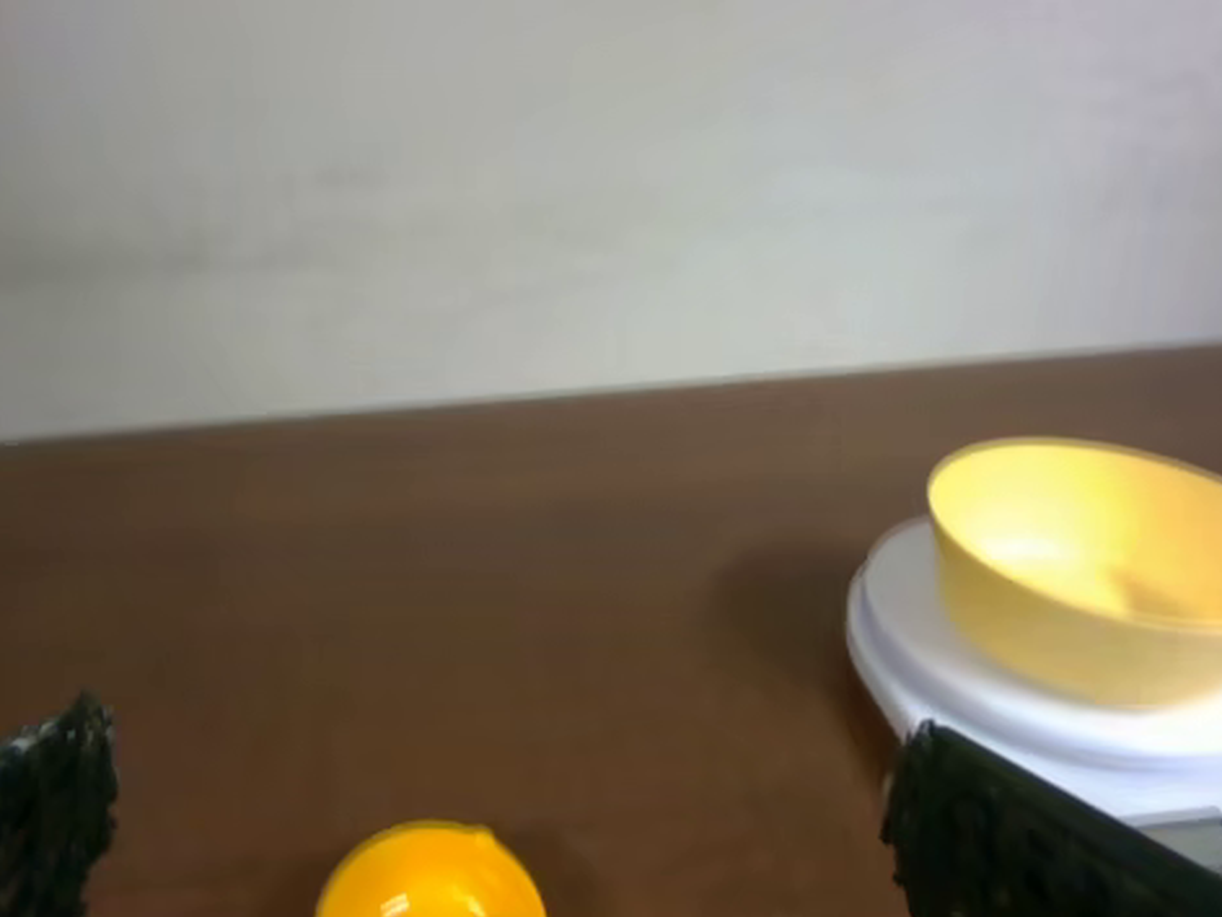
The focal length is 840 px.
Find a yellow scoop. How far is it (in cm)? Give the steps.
Location: (431, 879)
Opposite edges: (332, 876), (526, 876)
Apparent span = 526 - 332 = 194 px
Physical span ≈ 5.7 cm
Depth = focal length * physical span / apparent span = 840 * 5.7 / 194 = 24.7 cm
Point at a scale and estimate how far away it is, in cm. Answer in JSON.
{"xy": [1215, 768], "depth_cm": 27.5}
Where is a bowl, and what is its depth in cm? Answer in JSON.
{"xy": [1132, 573], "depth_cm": 33.6}
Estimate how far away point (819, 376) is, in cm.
64.3
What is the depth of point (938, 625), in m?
0.323
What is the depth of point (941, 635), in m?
0.317
